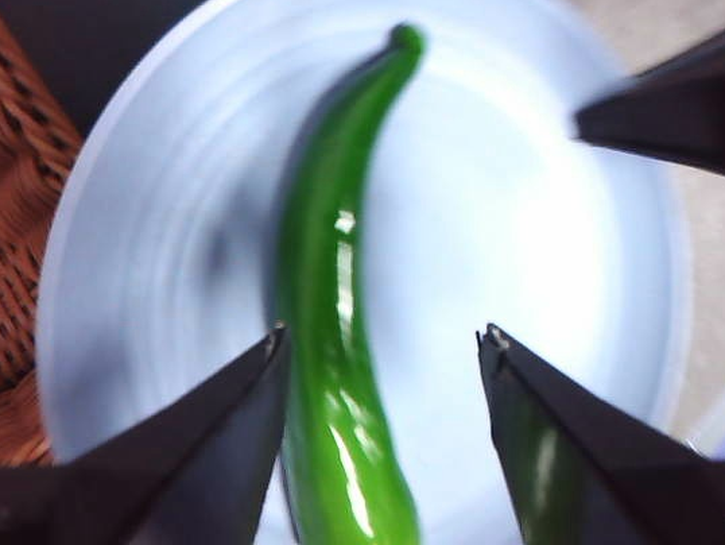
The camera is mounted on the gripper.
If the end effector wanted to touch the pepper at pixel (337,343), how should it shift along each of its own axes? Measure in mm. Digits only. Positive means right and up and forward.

-15, -28, 46

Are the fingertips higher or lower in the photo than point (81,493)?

higher

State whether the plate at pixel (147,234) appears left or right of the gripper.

left

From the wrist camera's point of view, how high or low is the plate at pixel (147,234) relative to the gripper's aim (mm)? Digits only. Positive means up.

4

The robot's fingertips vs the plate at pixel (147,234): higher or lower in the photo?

lower

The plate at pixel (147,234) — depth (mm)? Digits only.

183

